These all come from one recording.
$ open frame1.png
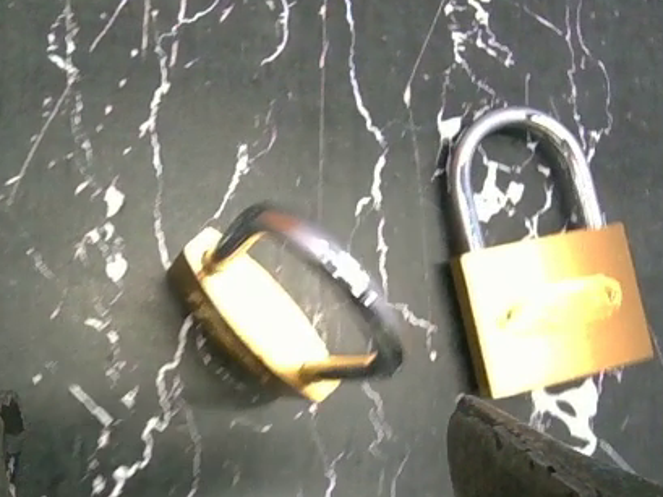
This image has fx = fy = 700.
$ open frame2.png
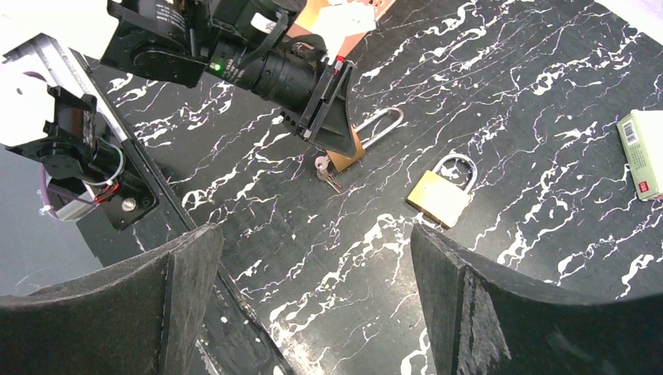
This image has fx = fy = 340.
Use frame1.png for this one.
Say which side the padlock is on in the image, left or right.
right
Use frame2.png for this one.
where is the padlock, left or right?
right
